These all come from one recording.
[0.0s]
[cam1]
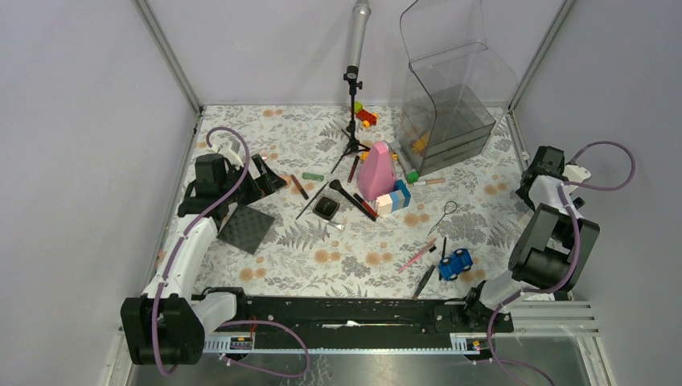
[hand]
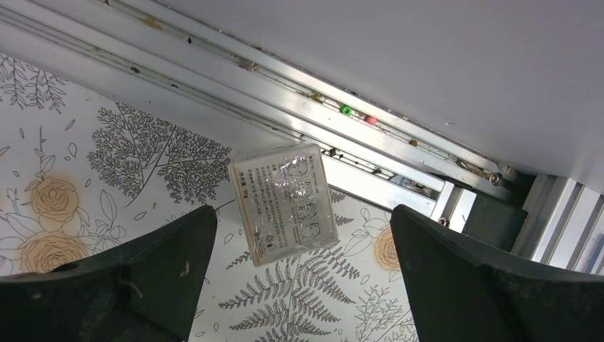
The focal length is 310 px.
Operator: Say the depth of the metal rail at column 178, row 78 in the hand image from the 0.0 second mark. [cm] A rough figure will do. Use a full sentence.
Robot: The distance from the camera to the metal rail at column 178, row 78 in the hand image from the 0.0 second mark comes out to 21 cm.
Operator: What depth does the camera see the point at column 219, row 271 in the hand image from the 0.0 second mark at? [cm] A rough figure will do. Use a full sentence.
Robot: Relative to the camera, the point at column 219, row 271 in the hand image from the 0.0 second mark sits at a depth of 22 cm.
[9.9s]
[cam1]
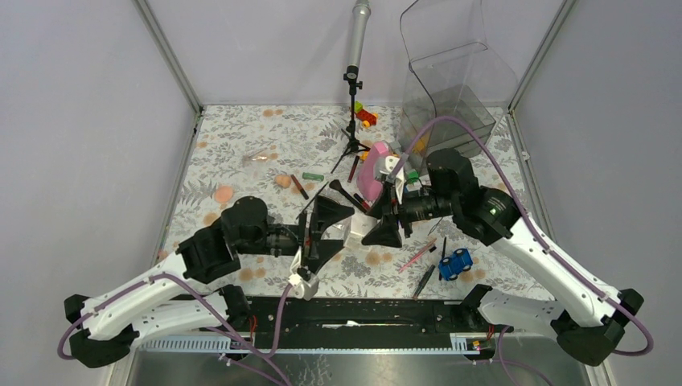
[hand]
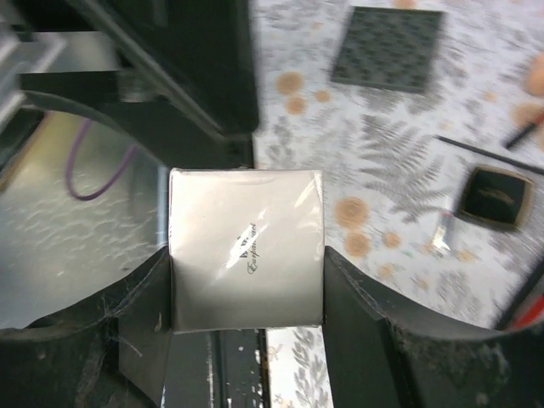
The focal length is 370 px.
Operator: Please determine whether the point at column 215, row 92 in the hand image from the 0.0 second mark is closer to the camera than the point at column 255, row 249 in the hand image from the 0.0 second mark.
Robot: no
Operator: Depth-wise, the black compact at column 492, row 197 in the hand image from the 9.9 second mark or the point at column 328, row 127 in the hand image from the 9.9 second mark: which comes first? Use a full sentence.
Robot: Of the black compact at column 492, row 197 in the hand image from the 9.9 second mark and the point at column 328, row 127 in the hand image from the 9.9 second mark, the camera is closer to the black compact at column 492, row 197 in the hand image from the 9.9 second mark.
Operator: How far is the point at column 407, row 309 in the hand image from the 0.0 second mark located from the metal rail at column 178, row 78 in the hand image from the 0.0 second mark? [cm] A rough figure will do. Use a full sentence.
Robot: The actual distance between the point at column 407, row 309 in the hand image from the 0.0 second mark and the metal rail at column 178, row 78 in the hand image from the 0.0 second mark is close to 25 cm.
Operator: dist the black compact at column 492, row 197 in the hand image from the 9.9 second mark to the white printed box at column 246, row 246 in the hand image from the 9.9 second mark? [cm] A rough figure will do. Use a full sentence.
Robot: In the real scene, the black compact at column 492, row 197 in the hand image from the 9.9 second mark and the white printed box at column 246, row 246 in the hand image from the 9.9 second mark are separated by 38 cm, point to point.
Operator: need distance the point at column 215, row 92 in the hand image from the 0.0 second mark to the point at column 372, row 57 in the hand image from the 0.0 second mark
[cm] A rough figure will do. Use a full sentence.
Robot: Going straight from the point at column 215, row 92 in the hand image from the 0.0 second mark to the point at column 372, row 57 in the hand image from the 0.0 second mark covers 11 cm.
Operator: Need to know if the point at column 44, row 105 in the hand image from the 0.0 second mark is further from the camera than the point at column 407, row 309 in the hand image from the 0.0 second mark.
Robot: no
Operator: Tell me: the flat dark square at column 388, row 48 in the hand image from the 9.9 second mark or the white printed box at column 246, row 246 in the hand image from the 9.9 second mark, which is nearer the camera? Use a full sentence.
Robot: Of the white printed box at column 246, row 246 in the hand image from the 9.9 second mark and the flat dark square at column 388, row 48 in the hand image from the 9.9 second mark, the one nearer the lens is the white printed box.
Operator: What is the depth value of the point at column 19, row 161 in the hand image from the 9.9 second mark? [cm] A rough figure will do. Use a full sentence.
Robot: The distance between the lens and the point at column 19, row 161 in the hand image from the 9.9 second mark is 60 cm.
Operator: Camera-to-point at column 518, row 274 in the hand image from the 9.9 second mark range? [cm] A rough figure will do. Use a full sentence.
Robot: The point at column 518, row 274 in the hand image from the 9.9 second mark is at a depth of 40 cm.
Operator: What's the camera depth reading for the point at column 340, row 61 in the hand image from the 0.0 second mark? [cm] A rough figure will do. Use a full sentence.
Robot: The z-distance from the camera to the point at column 340, row 61 in the hand image from the 0.0 second mark is 21 cm.
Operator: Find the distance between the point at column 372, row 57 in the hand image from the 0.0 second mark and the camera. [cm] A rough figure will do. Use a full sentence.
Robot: The scene depth at the point at column 372, row 57 in the hand image from the 0.0 second mark is 18 cm.
